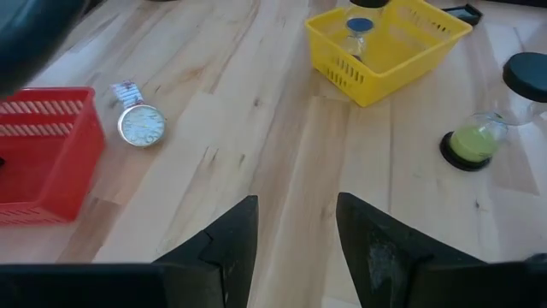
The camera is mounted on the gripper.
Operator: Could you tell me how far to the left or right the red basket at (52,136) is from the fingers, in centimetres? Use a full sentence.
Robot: Laterally, the red basket at (52,136) lies away from the gripper tips by 22.9 centimetres left.
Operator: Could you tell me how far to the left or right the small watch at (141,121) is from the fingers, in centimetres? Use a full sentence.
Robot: Laterally, the small watch at (141,121) lies away from the gripper tips by 13.8 centimetres left.
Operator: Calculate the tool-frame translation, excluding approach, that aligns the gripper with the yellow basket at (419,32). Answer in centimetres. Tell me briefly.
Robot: You'd move 16.7 centimetres right and 8.3 centimetres up.
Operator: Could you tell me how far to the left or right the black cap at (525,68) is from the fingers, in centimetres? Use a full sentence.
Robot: Laterally, the black cap at (525,68) lies away from the gripper tips by 16.7 centimetres right.
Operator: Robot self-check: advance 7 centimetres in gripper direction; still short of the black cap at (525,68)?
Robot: Yes.
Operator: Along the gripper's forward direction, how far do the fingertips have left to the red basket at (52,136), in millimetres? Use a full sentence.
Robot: The forward distance from the fingertips along the gripper's axis to the red basket at (52,136) is 161 millimetres.
